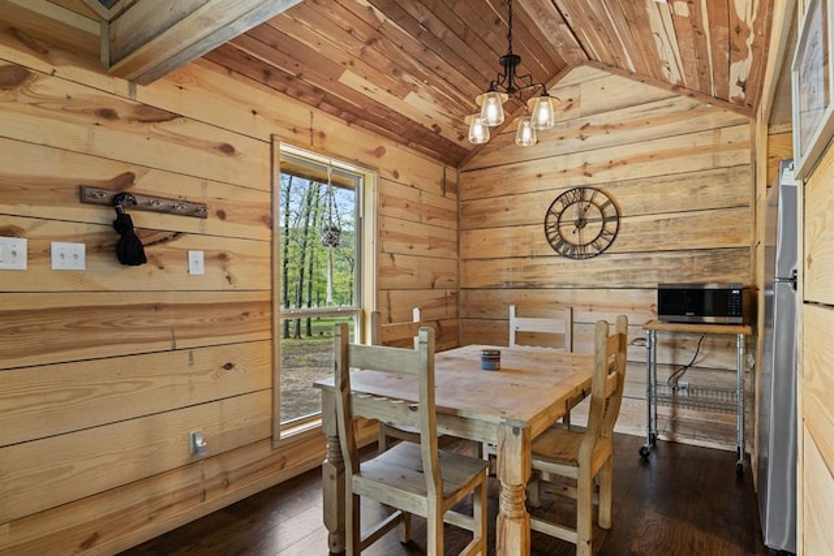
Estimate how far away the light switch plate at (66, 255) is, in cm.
187.9
